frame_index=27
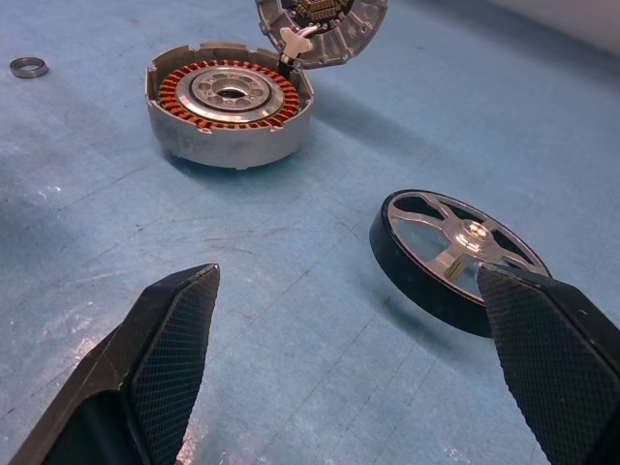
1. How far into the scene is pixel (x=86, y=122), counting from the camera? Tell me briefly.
The z-distance from the camera to pixel (x=86, y=122) is 23.3 centimetres.
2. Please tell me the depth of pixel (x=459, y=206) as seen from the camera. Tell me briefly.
Measured from the camera, pixel (x=459, y=206) is 20.9 centimetres away.
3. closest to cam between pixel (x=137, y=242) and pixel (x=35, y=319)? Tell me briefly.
Of pixel (x=137, y=242) and pixel (x=35, y=319), the camera is closer to pixel (x=35, y=319).
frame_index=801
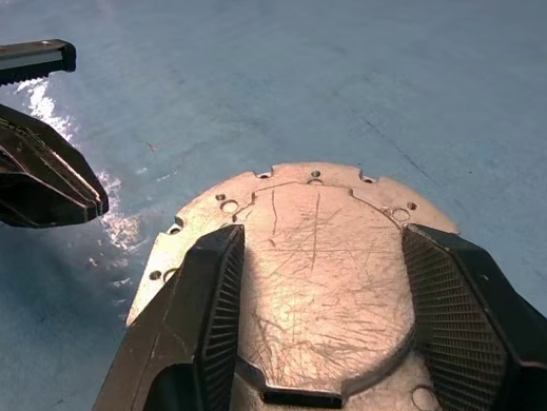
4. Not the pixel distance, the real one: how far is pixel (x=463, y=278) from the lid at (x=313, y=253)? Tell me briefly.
Taking depth into account, pixel (x=463, y=278) and the lid at (x=313, y=253) are 4.0 centimetres apart.
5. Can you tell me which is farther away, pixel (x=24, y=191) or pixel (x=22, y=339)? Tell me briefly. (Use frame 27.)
Given pixel (x=24, y=191) and pixel (x=22, y=339), the farther one from the lens is pixel (x=24, y=191).
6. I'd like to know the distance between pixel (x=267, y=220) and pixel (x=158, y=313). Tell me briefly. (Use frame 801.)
The 3D distance between pixel (x=267, y=220) and pixel (x=158, y=313) comes to 5.1 centimetres.
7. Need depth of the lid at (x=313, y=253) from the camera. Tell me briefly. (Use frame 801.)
In camera coordinates, the lid at (x=313, y=253) has a depth of 10.8 centimetres.
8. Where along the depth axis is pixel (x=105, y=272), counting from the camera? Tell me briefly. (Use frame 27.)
Pixel (x=105, y=272) is at a depth of 17.0 centimetres.
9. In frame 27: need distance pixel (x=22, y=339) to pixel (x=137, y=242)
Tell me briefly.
From pixel (x=22, y=339) to pixel (x=137, y=242) it is 5.9 centimetres.
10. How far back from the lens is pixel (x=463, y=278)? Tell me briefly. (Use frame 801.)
Pixel (x=463, y=278) sits 7.6 centimetres from the camera.
